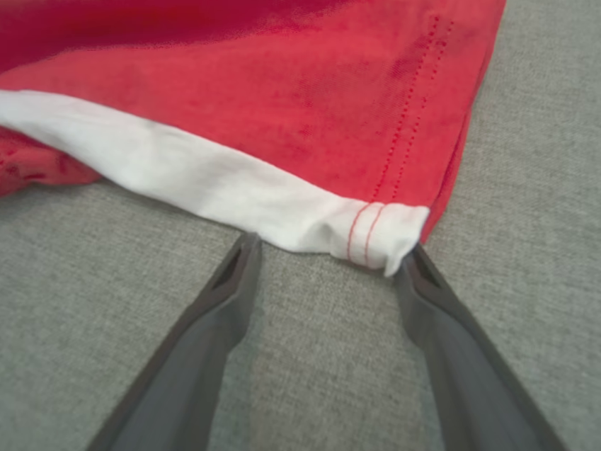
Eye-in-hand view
camera depth of pixel (563, 166) (inches) = 4.3
camera depth of pixel (467, 256) (inches) = 4.0
camera depth of pixel (79, 216) (inches) = 4.8
